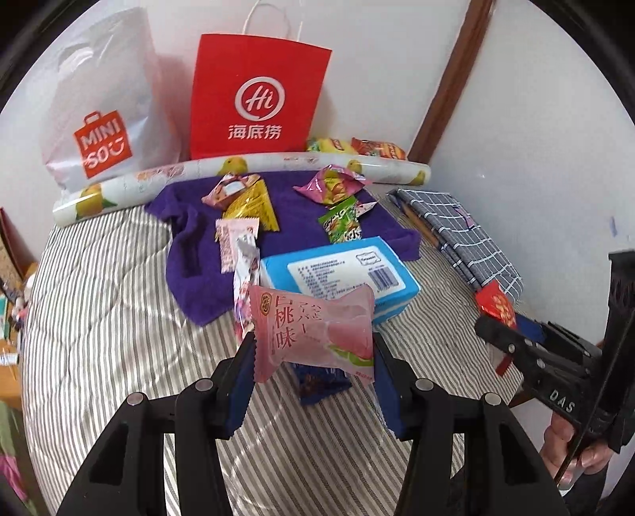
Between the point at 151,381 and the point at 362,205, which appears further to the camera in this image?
the point at 362,205

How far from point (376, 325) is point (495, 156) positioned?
0.634 meters

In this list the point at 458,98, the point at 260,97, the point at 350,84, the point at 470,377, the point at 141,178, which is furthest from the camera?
the point at 458,98

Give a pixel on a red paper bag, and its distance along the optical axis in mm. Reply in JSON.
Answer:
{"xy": [258, 95], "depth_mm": 313}

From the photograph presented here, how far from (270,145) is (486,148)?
0.608 m

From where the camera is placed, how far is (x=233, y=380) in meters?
0.075

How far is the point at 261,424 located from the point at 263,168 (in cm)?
36.8

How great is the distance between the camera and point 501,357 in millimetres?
136

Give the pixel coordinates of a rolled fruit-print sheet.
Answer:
(238, 170)

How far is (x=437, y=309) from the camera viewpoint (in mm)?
320

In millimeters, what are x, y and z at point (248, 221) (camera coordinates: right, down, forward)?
(-79, -66, 286)

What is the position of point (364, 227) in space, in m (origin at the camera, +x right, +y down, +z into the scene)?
(0.086, -0.081, 0.400)

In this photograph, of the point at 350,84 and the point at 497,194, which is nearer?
the point at 350,84

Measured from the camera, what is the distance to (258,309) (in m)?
0.118

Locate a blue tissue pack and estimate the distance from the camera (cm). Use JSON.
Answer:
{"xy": [342, 274], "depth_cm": 23.6}

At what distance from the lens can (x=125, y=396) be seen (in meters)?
0.154

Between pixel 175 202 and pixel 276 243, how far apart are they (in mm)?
154

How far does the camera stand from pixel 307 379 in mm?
196

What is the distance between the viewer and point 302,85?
0.326 metres

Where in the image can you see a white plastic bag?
(102, 111)

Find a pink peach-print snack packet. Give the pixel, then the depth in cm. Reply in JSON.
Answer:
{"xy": [314, 325], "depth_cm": 11.0}

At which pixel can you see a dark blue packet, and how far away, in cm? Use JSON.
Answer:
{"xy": [317, 383], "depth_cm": 19.8}

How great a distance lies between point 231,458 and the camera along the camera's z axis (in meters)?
0.152
